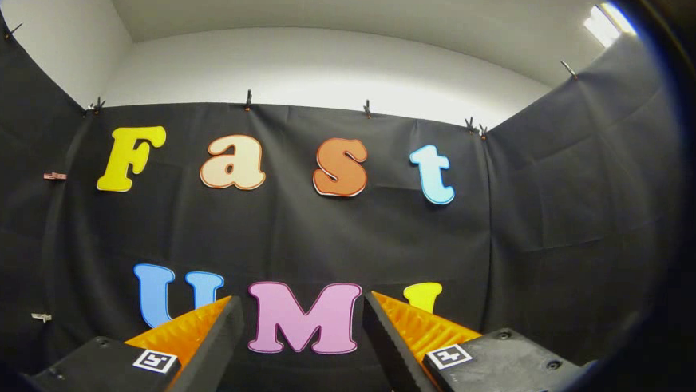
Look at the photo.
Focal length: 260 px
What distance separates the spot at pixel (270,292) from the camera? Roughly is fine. 74 centimeters.
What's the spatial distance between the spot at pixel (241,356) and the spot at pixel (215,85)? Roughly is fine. 192 centimeters.
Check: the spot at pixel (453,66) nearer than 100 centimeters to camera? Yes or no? No.
